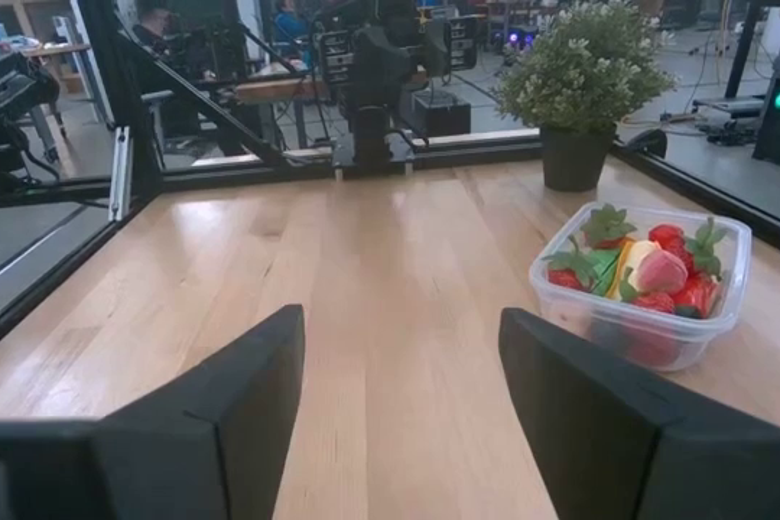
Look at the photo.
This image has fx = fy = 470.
Query: How far am I from the produce at column 643, row 275, measured at the fingertips, in cm?
Result: 30.6 centimeters
